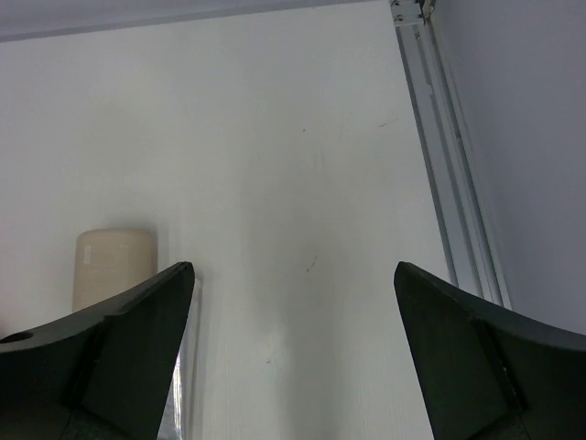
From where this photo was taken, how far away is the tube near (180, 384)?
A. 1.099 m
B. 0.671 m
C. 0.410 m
C.

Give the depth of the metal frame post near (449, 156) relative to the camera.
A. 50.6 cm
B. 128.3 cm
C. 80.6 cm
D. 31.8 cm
A.

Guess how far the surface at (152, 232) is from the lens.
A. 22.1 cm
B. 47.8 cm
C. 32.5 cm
B.

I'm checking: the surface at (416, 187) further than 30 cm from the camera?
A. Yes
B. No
A.

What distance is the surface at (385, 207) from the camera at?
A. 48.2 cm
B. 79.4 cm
A.

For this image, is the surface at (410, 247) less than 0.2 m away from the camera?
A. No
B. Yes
A.

